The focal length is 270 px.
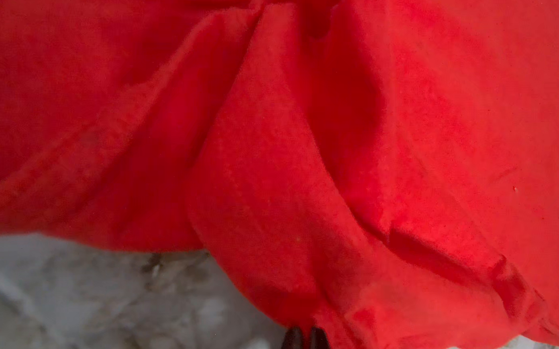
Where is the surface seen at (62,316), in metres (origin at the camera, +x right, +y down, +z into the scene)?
(-0.061, 0.038, 0.081)

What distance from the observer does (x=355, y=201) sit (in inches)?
3.91

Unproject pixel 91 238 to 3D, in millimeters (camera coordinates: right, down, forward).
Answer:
(-54, 18, 83)

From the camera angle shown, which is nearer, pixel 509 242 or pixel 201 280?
pixel 201 280

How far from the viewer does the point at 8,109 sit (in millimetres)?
79

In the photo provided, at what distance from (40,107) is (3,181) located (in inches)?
0.78

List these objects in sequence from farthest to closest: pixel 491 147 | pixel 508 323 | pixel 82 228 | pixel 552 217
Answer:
pixel 552 217 > pixel 491 147 > pixel 508 323 > pixel 82 228

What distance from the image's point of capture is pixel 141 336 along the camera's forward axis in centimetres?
8.8

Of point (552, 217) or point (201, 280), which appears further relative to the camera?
point (552, 217)

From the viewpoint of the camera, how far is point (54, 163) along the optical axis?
0.078 metres

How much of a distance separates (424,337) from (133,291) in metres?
0.128

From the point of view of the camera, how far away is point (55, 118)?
0.268ft

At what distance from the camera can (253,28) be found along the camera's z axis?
0.096 metres

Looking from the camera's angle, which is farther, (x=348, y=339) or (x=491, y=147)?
(x=491, y=147)

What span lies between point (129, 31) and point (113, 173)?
41 millimetres

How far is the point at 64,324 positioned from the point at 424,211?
0.468ft

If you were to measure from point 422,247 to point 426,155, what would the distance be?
0.046 meters

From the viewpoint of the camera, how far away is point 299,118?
0.291 ft

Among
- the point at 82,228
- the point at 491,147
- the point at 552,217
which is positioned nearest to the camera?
the point at 82,228

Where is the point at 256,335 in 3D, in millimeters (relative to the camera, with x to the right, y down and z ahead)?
(-8, 57, 101)

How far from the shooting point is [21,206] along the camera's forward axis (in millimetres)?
75

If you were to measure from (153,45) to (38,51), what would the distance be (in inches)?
1.10

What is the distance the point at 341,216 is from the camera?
0.292 feet
